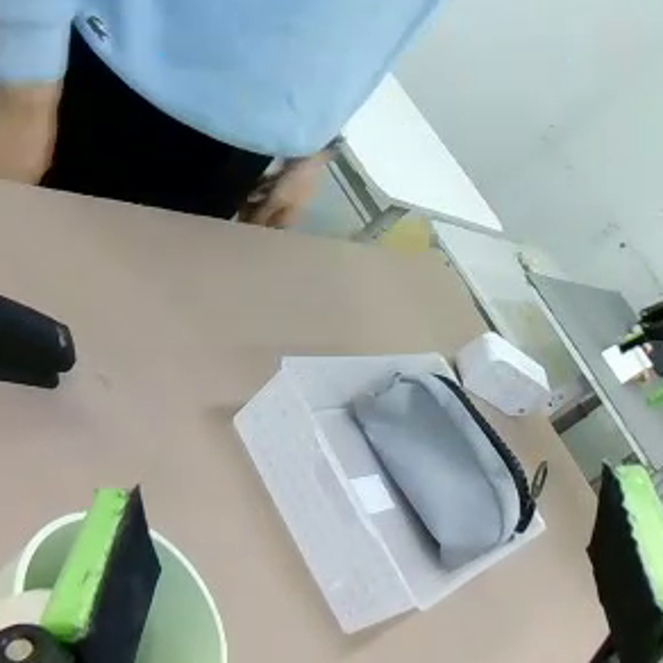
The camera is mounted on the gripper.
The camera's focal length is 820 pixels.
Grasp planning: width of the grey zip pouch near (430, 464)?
Around 10.4cm across.
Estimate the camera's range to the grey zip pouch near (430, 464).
74.0cm from the camera.
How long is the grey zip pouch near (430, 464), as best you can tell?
18.9cm or so.
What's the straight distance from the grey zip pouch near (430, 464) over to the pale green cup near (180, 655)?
Best guess: 48.1cm.
